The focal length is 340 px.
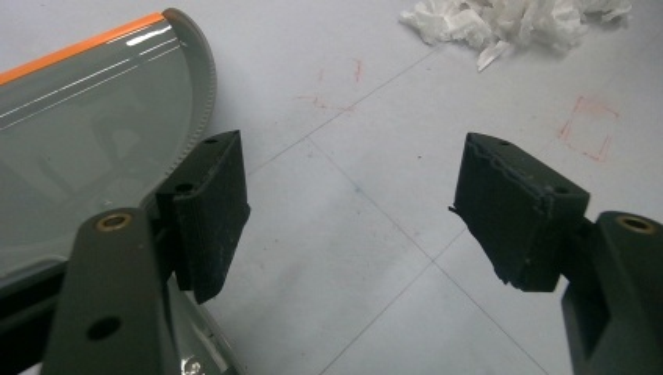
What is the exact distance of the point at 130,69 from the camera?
202 millimetres

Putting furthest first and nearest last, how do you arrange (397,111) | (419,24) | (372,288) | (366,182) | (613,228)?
(419,24) → (397,111) → (366,182) → (372,288) → (613,228)

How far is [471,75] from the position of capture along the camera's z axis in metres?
0.22

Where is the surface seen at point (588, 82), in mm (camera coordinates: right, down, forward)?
(167, -69, 219)

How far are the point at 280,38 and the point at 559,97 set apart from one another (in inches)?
7.19

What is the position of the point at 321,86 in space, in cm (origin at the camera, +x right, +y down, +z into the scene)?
(-0.6, -6.2, 20.8)

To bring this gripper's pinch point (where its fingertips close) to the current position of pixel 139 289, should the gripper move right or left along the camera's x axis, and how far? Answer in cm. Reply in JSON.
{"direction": "left", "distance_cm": 3.8}

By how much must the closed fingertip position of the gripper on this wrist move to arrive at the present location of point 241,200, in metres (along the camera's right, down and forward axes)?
(-0.033, 0.009, 0.000)

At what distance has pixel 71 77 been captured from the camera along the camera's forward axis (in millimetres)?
197

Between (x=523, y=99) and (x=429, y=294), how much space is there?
139 millimetres

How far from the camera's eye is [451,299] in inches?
5.98

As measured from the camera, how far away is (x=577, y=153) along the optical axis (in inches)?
7.57

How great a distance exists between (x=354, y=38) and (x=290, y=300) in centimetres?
17.4

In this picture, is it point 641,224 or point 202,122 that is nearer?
point 641,224

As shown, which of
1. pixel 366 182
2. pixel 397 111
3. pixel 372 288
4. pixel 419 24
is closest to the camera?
pixel 372 288

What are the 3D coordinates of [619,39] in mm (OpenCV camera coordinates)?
(203, -104, 237)

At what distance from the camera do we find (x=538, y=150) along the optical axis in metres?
0.19

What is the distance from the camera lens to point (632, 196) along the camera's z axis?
0.18m

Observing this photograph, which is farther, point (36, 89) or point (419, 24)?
point (419, 24)

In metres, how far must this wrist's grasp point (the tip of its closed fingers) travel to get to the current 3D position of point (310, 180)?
0.07

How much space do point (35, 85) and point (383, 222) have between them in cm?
21.1

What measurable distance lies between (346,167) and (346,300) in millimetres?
68

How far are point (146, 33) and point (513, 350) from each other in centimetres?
26.4

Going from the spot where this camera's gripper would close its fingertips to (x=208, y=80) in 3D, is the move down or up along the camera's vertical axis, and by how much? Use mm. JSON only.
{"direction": "up", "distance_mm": 52}

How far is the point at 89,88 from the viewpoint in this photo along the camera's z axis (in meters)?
0.20

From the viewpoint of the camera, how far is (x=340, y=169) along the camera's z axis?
0.18m

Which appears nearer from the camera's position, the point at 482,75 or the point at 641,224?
the point at 641,224
